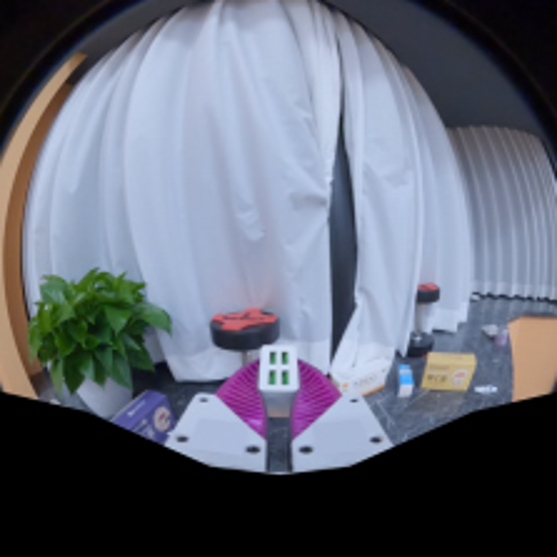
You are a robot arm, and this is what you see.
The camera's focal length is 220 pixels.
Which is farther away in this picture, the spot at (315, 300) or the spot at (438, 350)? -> spot at (438, 350)
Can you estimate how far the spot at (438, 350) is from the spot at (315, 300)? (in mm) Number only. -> 619
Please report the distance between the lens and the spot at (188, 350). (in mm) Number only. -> 549
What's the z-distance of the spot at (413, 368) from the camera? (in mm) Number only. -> 607
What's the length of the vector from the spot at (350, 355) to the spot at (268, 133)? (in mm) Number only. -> 602
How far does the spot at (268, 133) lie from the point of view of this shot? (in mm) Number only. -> 387
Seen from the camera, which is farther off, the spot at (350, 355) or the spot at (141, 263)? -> spot at (350, 355)
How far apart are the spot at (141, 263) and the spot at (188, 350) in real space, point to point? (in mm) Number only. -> 270
